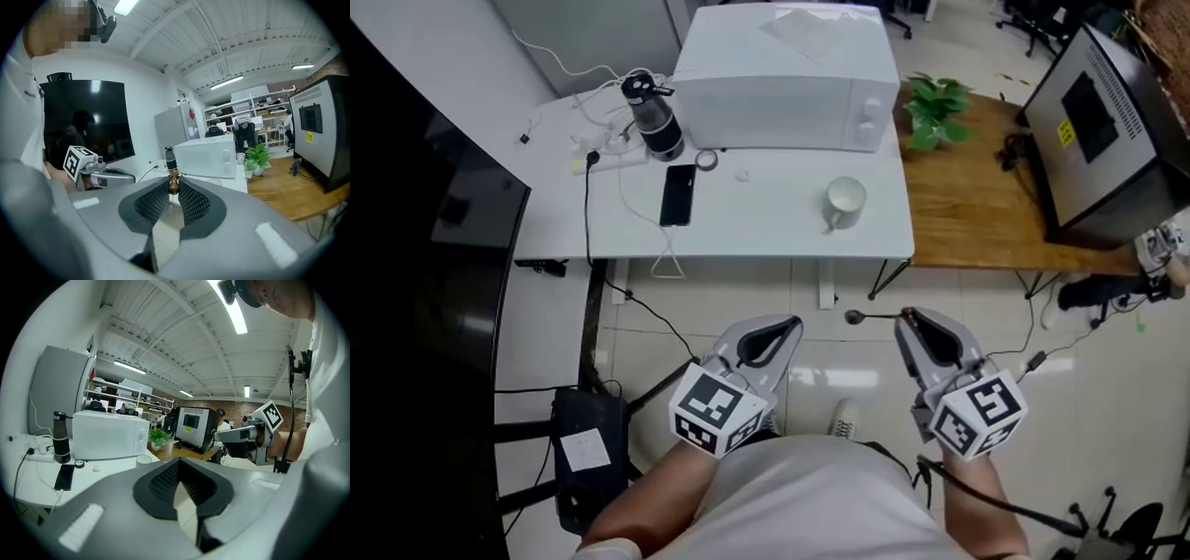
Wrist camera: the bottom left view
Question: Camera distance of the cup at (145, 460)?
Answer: It's roughly 38.0 cm from the lens.

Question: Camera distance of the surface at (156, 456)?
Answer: It's roughly 63.8 cm from the lens.

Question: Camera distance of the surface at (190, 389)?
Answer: It's roughly 496.0 cm from the lens.

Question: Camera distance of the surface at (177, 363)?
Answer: It's roughly 263.5 cm from the lens.

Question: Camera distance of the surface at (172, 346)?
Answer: It's roughly 183.4 cm from the lens.

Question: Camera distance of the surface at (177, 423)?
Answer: It's roughly 107.2 cm from the lens.

